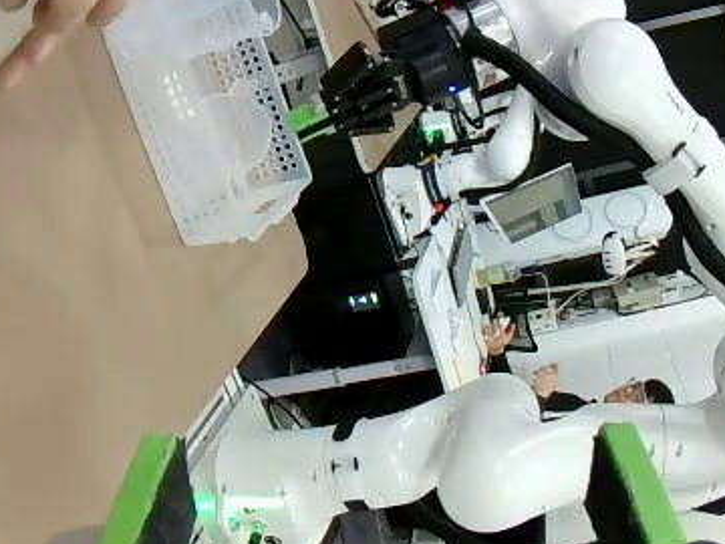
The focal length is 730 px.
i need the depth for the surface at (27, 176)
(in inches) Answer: 19.6in
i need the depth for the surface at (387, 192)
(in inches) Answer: 74.9in
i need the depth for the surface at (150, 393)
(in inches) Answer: 23.1in
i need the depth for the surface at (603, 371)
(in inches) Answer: 161.8in
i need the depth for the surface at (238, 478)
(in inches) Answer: 34.0in
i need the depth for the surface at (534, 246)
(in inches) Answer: 112.7in
